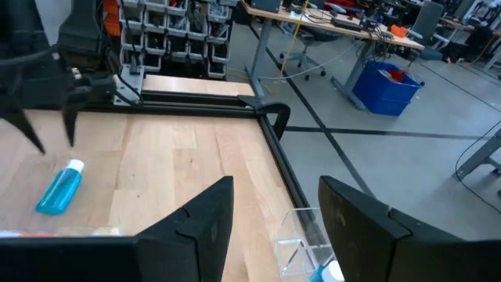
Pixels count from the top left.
Vertical direction in the photo, the blue bottle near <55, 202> to the round white cap near <333, 271>: down.
Measured against the round white cap near <333, 271>, the blue bottle falls to the left in the image.
